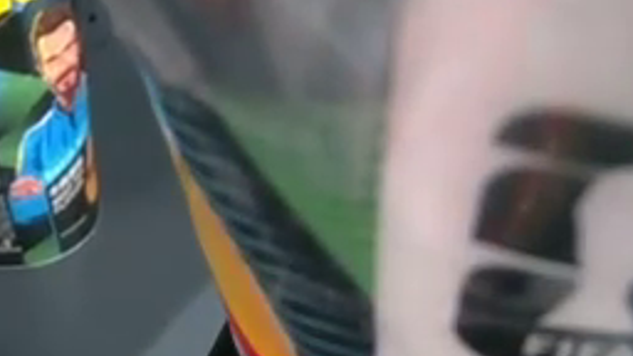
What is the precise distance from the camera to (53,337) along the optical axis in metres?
0.346

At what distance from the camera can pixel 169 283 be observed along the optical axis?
378 mm

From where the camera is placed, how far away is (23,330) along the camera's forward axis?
347 mm

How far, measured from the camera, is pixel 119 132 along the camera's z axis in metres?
0.455

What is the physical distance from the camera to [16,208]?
0.339m

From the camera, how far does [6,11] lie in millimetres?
296

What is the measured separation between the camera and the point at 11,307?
356mm

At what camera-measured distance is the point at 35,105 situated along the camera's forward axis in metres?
0.321

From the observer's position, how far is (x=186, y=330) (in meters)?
0.357
